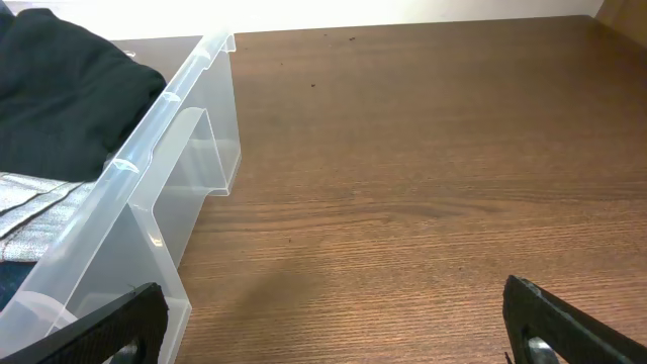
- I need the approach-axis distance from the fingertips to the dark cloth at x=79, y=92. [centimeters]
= 14.8
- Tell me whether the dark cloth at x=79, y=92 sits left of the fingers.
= yes
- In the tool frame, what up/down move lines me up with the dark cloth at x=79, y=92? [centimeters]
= up by 3.5
